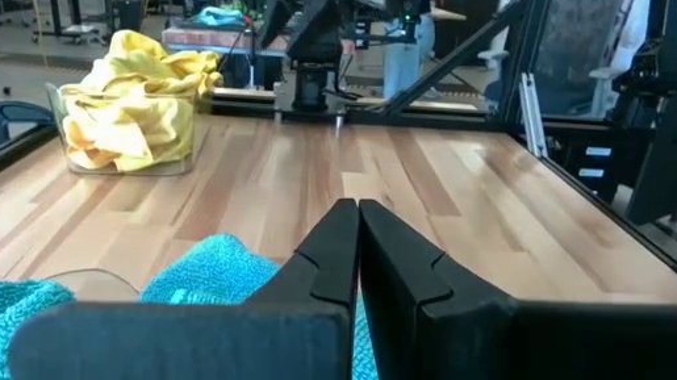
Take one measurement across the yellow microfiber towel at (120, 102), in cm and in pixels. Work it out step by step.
Physical size ≈ 15.7 cm
Endpoints: (61, 87), (192, 121)
Apparent size = √((192 - 61)² + (121 - 87)²) = 135 px
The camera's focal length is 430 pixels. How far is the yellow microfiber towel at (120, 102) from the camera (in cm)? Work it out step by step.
Distance from the camera = focal length × physical size / apparent size = 430 × 15.7 / 135 = 50.0 cm
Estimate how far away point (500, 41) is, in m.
0.77
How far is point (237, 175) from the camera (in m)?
0.54
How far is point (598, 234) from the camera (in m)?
0.47
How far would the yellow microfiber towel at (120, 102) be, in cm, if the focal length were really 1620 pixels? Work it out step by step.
Distance from the camera = focal length × physical size / apparent size = 1620 × 15.7 / 135 = 188.4 cm
